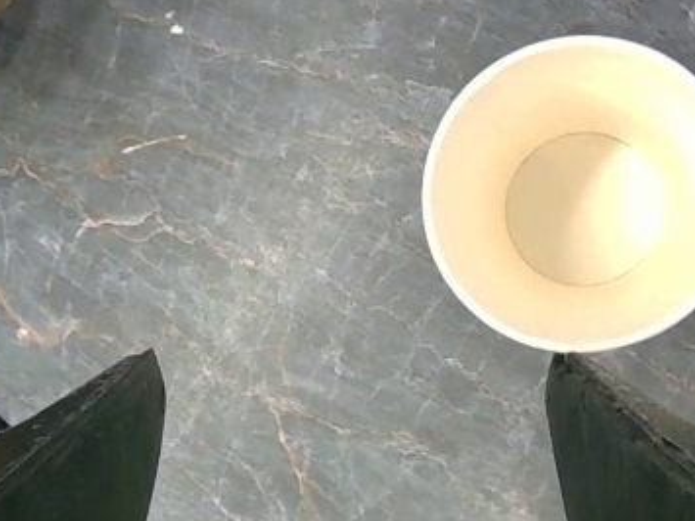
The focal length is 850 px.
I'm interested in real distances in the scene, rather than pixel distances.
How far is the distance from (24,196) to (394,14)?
20.0cm

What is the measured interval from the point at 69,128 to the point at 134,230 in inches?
2.35

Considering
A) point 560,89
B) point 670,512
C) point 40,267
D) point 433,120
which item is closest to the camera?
point 670,512

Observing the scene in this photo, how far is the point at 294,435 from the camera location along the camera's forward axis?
379mm

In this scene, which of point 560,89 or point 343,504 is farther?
point 343,504

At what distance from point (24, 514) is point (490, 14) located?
30.6 centimetres

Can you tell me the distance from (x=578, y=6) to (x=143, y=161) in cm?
20.4

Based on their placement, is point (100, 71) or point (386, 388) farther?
point (100, 71)

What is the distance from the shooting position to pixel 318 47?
37.2cm

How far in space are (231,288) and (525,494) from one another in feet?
0.514

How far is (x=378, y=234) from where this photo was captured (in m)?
0.366

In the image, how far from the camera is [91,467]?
109mm

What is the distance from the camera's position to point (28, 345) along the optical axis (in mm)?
418

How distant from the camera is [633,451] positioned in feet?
0.335

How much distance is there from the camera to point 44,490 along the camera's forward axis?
94mm

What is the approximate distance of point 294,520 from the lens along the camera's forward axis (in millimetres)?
379

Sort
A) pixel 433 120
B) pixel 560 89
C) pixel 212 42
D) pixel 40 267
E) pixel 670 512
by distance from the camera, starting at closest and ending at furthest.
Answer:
pixel 670 512, pixel 560 89, pixel 433 120, pixel 212 42, pixel 40 267

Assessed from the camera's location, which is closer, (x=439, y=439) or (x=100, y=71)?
(x=439, y=439)

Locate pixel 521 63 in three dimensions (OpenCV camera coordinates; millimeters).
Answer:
(50, -56, 242)

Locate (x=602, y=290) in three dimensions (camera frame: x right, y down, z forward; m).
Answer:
(0.097, 0.012, 0.320)

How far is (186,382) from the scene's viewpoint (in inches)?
15.49

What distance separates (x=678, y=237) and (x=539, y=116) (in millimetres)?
65

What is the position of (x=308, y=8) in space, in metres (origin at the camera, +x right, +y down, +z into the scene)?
(-0.017, -0.110, 0.373)
